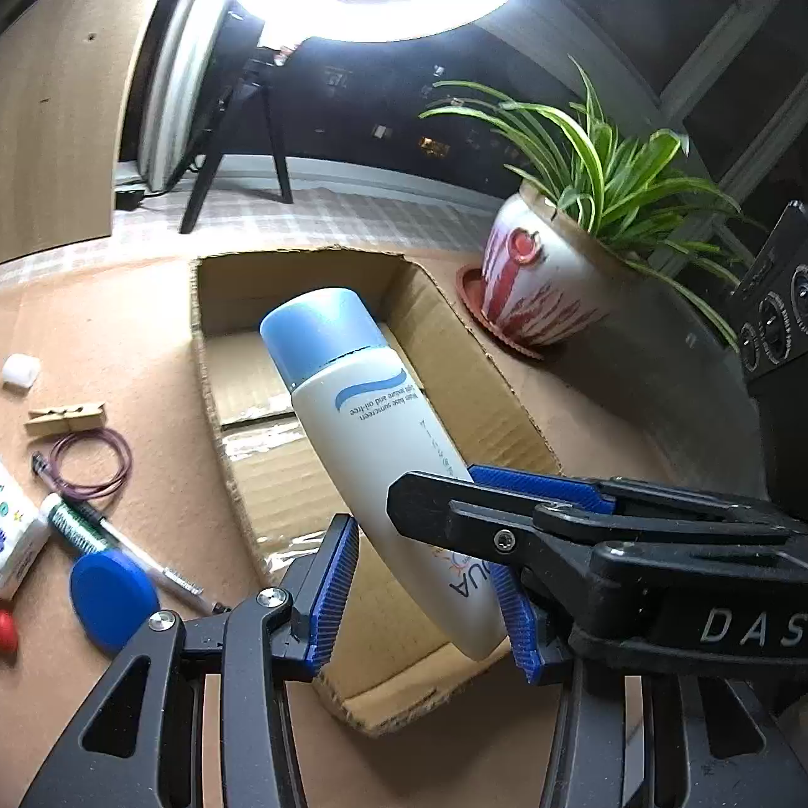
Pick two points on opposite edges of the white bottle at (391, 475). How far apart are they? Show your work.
Real size ≈ 4.2 cm
Edge pixels: (346, 503), (450, 441)
Size in the image = √((450 − 346)² + (503 − 441)²) = 121 px
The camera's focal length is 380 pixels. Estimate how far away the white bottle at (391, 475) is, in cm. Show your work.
Distance from the camera = focal length × real size ÷ size in the image = 380 × 4.2 ÷ 121 = 13.2 cm
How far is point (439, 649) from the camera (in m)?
0.186
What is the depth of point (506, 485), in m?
0.140
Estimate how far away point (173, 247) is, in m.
0.266
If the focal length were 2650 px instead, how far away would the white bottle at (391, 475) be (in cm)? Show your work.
Distance from the camera = focal length × real size ÷ size in the image = 2650 × 4.2 ÷ 121 = 92.0 cm
